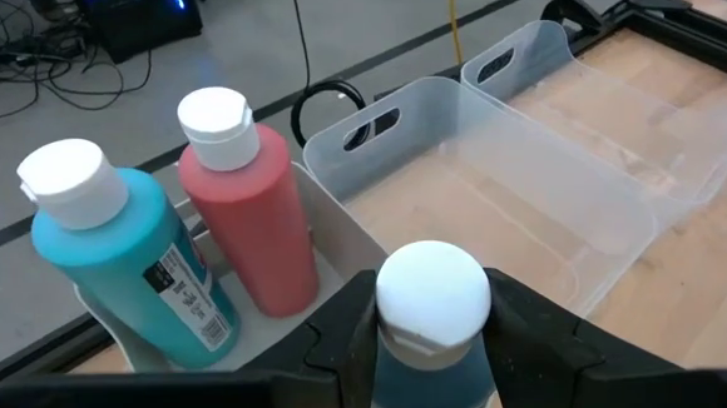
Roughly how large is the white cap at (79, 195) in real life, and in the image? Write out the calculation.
Physical span ~ 3.3 cm
Opposite edges: (44, 145), (101, 225)
Apparent span = sqrt((101 - 44)**2 + (225 - 145)**2) = 98 px
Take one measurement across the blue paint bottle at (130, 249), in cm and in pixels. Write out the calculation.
Physical span ~ 4.8 cm
Opposite edges: (93, 296), (169, 202)
Apparent span = sqrt((169 - 93)**2 + (296 - 202)**2) = 121 px
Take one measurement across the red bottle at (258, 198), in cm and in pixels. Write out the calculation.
Physical span ~ 4.4 cm
Opposite edges: (200, 213), (294, 189)
Apparent span = sqrt((294 - 200)**2 + (213 - 189)**2) = 97 px
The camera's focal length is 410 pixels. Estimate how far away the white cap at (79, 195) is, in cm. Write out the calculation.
Distance from the camera = focal length * physical span / apparent span = 410 * 3.3 / 98 = 13.8 cm
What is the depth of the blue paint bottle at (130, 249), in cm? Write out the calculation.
Distance from the camera = focal length * physical span / apparent span = 410 * 4.8 / 121 = 16.3 cm
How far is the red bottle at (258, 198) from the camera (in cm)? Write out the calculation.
Distance from the camera = focal length * physical span / apparent span = 410 * 4.4 / 97 = 18.6 cm
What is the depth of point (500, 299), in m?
0.086
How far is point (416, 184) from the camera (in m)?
0.356
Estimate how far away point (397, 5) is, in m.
2.318
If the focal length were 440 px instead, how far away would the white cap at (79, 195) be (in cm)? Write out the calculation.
Distance from the camera = focal length * physical span / apparent span = 440 * 3.3 / 98 = 14.8 cm
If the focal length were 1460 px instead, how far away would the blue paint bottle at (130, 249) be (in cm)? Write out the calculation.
Distance from the camera = focal length * physical span / apparent span = 1460 * 4.8 / 121 = 57.9 cm
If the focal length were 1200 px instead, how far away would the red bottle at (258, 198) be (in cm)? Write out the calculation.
Distance from the camera = focal length * physical span / apparent span = 1200 * 4.4 / 97 = 54.4 cm
